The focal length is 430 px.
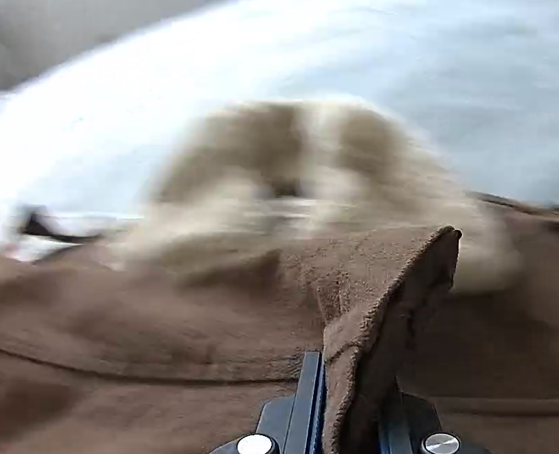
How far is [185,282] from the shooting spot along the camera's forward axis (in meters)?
0.23

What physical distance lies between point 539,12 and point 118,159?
80.9 cm

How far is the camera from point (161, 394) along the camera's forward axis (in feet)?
0.63

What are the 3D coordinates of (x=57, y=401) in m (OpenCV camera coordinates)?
(-0.126, 0.091, 0.199)

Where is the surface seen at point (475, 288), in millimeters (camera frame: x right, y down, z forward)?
(98, 31, 198)

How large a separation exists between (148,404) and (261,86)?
42.4 centimetres

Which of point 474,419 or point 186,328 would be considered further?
point 186,328

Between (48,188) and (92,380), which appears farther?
(48,188)

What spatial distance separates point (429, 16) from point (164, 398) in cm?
73.8

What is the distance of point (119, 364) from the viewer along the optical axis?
207 mm

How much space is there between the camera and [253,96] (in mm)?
498

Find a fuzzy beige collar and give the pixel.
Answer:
(309,176)

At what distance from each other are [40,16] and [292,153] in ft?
6.70

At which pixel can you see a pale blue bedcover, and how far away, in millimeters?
(418, 43), 563 millimeters

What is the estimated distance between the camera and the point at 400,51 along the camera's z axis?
546 mm

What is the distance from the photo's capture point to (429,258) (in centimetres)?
11.8

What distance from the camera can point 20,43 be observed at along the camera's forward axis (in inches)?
65.72

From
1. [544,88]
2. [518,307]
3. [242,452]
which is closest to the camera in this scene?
[242,452]

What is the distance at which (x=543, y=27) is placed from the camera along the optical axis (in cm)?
59.2
